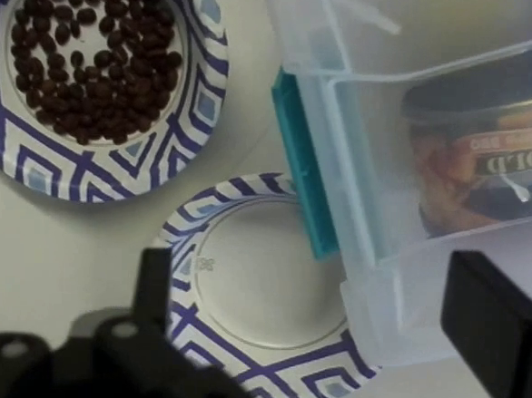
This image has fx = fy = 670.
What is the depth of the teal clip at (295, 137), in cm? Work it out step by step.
Actual span ≈ 7.9 cm
Edge pixels: (278, 70), (327, 257)
Span in pixels = √((327 - 278)² + (257 - 70)²) = 193 px
Distance = focal length × actual span / span in pixels = 670 × 7.9 / 193 = 27.4 cm
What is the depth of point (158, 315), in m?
0.130
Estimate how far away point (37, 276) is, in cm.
42.7
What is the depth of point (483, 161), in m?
0.278
